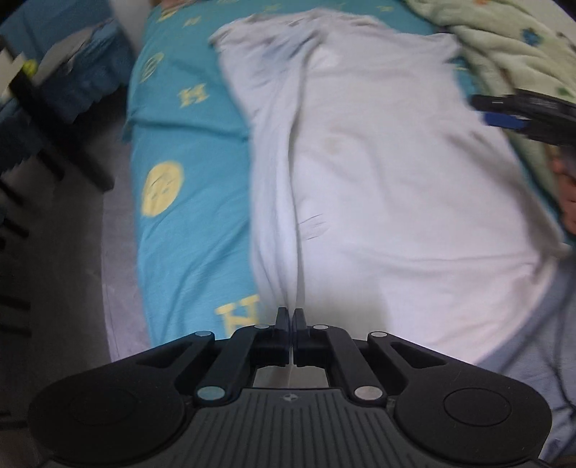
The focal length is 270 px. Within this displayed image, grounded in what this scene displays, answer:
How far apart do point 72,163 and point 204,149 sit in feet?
2.011

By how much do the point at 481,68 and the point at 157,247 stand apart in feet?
2.237

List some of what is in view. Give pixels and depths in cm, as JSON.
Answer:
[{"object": "white T-shirt", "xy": [378, 180], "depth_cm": 26.2}, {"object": "teal bed sheet", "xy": [179, 202], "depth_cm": 27.3}]

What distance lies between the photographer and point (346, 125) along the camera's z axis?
11.31 inches

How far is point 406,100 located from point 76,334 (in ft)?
3.125

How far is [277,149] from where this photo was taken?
26.0 centimetres

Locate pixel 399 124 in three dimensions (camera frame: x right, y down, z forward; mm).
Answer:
(139, -162, 296)

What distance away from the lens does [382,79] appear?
332 mm

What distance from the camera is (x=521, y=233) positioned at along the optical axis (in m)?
0.254

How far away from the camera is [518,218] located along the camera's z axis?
10.27 inches

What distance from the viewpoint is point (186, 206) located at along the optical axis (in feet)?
0.886

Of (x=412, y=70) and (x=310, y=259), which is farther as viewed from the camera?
(x=412, y=70)

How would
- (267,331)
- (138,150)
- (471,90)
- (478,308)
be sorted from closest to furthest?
(267,331) < (478,308) < (138,150) < (471,90)

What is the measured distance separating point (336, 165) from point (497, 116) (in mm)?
184

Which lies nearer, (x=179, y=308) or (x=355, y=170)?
(x=179, y=308)

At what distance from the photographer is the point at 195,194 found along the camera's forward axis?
0.899 ft

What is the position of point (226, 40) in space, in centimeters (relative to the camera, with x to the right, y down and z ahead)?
(-11.4, -37.2, 35.4)

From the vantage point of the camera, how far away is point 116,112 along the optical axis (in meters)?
0.855
